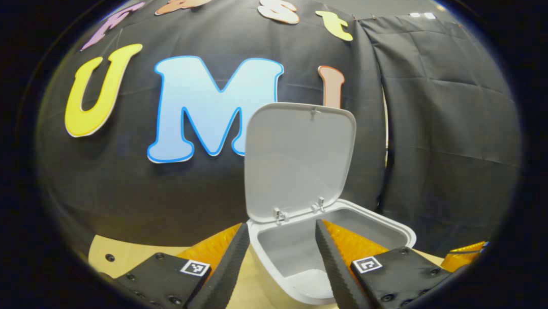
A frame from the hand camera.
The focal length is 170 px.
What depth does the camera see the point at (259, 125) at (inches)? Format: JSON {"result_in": 8.0}
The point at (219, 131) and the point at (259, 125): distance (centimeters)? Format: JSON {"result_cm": 23.9}
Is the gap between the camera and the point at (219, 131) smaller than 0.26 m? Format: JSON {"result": false}
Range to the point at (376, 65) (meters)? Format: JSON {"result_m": 0.616}
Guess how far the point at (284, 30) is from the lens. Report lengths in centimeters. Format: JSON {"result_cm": 43.3}
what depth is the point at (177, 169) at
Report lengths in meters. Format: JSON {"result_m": 0.378}
